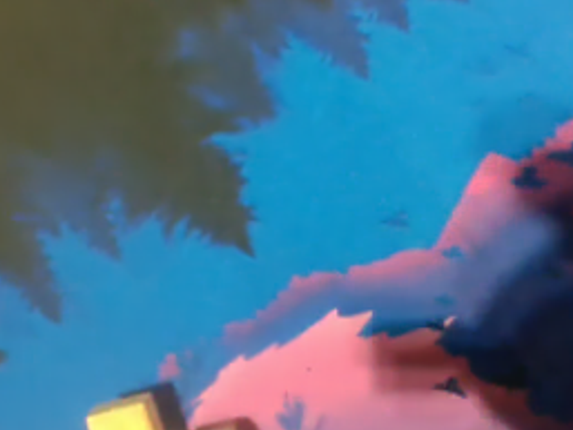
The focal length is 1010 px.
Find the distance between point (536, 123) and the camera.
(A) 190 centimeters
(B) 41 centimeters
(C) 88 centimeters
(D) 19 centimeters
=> (B) 41 centimeters
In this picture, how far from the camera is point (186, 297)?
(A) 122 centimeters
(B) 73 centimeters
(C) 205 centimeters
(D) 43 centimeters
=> (D) 43 centimeters
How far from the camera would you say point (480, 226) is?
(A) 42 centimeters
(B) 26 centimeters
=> (A) 42 centimeters
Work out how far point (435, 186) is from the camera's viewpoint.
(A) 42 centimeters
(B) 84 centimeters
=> (A) 42 centimeters
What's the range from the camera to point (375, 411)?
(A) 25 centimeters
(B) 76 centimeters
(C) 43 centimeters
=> (C) 43 centimeters
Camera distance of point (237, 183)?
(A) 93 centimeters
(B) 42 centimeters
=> (B) 42 centimeters
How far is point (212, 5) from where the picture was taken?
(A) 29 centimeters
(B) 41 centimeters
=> (B) 41 centimeters
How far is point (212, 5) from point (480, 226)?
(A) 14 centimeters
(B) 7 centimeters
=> (A) 14 centimeters
